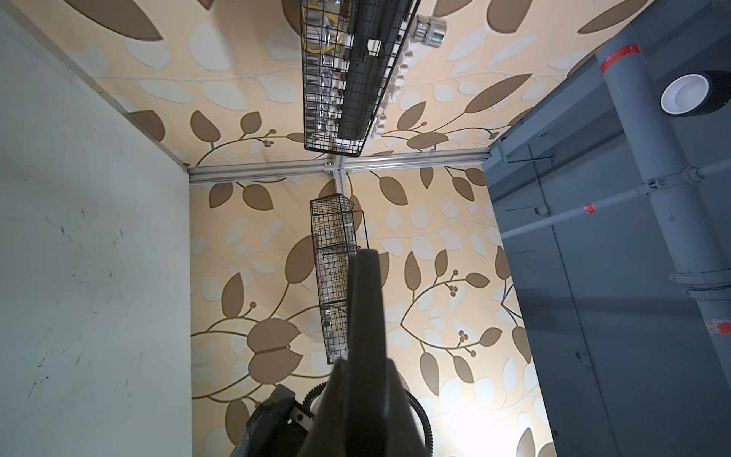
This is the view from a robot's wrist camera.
Q: Please tell me the depth of pixel (255,50) as seen from the camera. Answer in centimeters.
A: 41.8 centimetres
Q: Find the distance between pixel (486,442) and pixel (255,50). Answer in centimeters.
A: 102.0 centimetres
Q: How far from the camera would you say pixel (486,442) is, in centimeters?
A: 70.8 centimetres
Q: Looking at this photo, what's the depth of pixel (276,109), in centimeters?
A: 55.3 centimetres
Q: What's the distance from my viewpoint to pixel (402,283), in centimeters?
A: 76.9 centimetres
